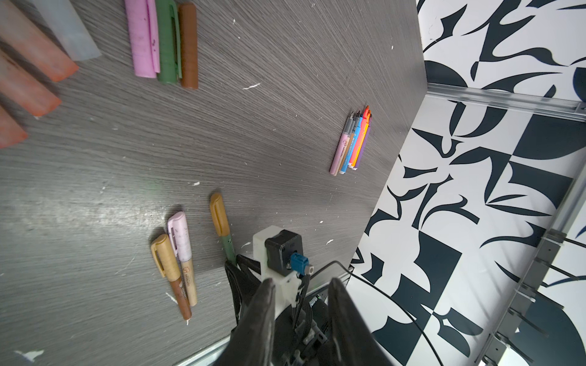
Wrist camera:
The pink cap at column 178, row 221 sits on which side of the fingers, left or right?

Left

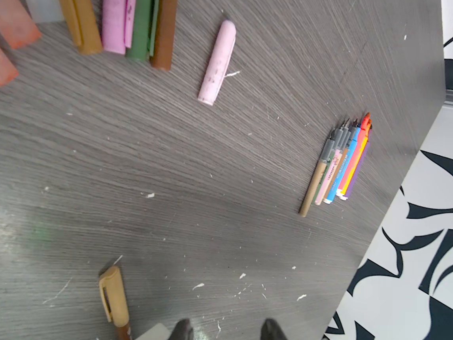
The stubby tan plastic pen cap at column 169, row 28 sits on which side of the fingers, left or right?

Left

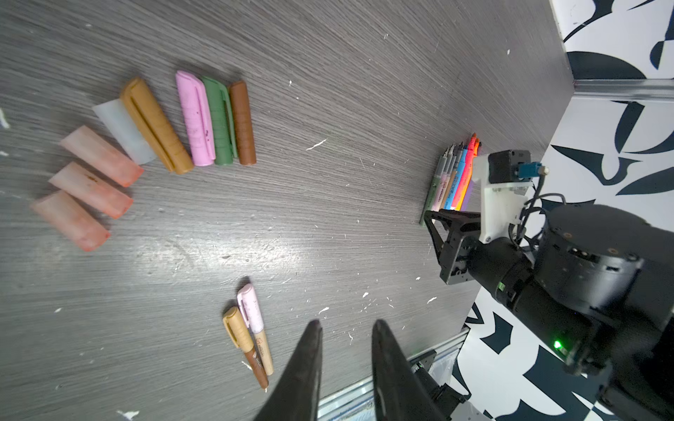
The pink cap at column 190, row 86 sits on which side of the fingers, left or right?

Left

